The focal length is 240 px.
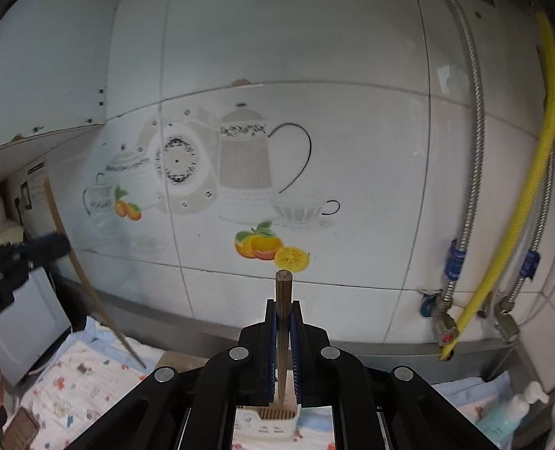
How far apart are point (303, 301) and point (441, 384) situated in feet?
1.107

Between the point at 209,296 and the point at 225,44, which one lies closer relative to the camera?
the point at 225,44

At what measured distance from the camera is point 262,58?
225mm

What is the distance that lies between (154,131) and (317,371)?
0.333 m

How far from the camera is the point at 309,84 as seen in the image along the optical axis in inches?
8.96

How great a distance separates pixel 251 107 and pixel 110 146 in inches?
9.61

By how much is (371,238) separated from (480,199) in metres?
0.159

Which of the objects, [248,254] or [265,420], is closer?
[265,420]

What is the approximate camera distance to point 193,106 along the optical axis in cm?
26.1

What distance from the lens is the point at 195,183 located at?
0.297m

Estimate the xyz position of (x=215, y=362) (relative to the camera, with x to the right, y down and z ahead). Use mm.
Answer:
(-21, 46, 69)

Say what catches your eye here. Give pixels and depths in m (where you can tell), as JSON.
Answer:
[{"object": "blue-green pump bottle", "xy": [510, 410]}, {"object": "utensil holder", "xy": [269, 422], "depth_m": 0.222}, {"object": "darker chopstick", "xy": [283, 294]}]

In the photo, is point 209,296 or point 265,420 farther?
point 209,296

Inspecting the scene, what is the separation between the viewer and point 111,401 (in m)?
0.280

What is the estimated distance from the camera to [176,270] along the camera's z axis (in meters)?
0.358

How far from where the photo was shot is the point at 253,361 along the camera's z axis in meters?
0.072

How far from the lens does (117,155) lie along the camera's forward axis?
30.6 cm

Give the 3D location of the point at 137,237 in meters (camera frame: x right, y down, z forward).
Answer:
(-0.234, 0.017, 0.354)
